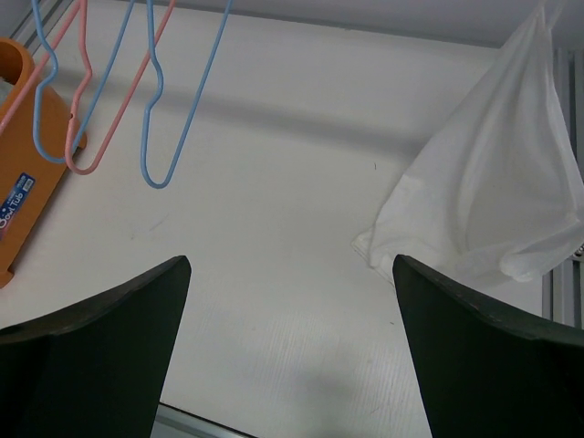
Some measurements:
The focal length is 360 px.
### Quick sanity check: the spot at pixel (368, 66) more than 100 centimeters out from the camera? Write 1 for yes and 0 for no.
0

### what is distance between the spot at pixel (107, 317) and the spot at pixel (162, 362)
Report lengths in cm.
4.5 centimeters

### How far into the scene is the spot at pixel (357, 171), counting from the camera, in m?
0.571 meters

